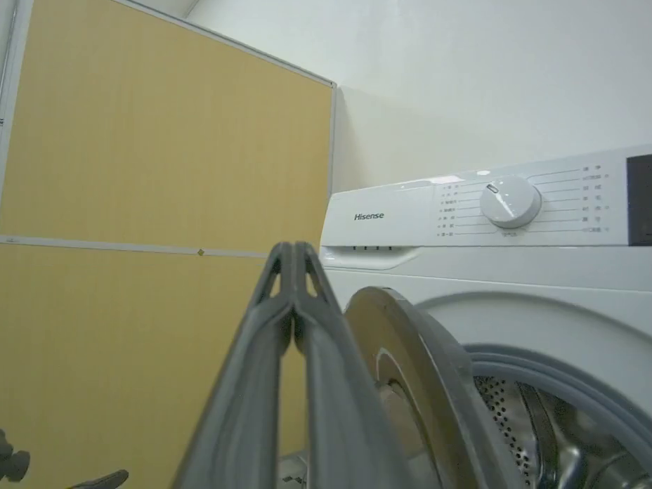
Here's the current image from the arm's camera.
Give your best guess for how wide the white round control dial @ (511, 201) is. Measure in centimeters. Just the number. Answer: 6.0
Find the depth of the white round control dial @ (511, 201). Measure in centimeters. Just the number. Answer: 35.3
